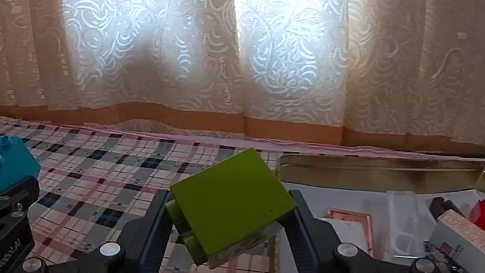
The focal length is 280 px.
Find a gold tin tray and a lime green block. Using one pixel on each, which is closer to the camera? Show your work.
Gold tin tray: at (356, 173), depth ~ 25.8 cm
Lime green block: at (231, 199), depth ~ 9.7 cm
Compare the depths: 9.7 < 25.8
Closer to the camera: lime green block
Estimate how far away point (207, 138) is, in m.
0.39
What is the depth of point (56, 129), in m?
0.41
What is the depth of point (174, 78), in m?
0.39
